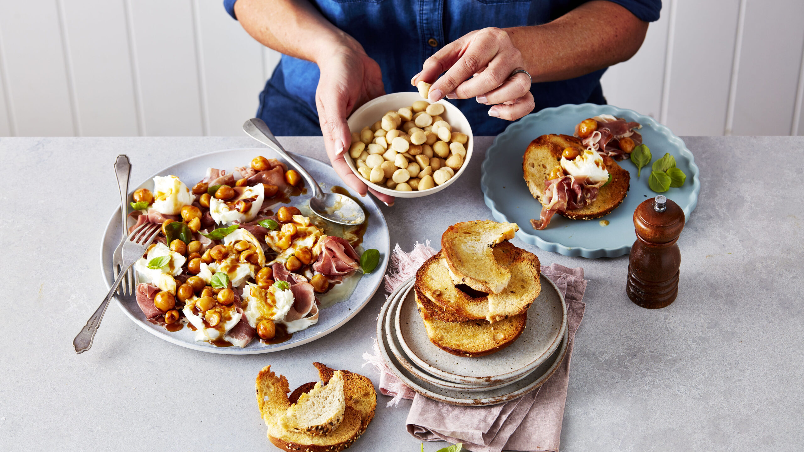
Q: I'd like the distance from the camera to the white ceramic bowl at pixel <395, 105>.
(A) 89.2 centimeters
(B) 170.8 centimeters
A: A
Q: Please identify which of the blue scalloped plate at pixel <562, 227> and the toasted sourdough slice at pixel <490, 303> is nearest the camera.
(A) the toasted sourdough slice
(B) the blue scalloped plate
A: A
Q: How far back from the lens is the grey speckled plate at pixel <325, 317>?
(A) 139.8 centimeters
(B) 75.7 centimeters
A: B
Q: Depth reading at the bowl of macadamia nuts at pixel <408, 144>?
(A) 83.4 centimeters
(B) 144.9 centimeters
(C) 251.7 centimeters
(D) 48.0 centimeters
A: A
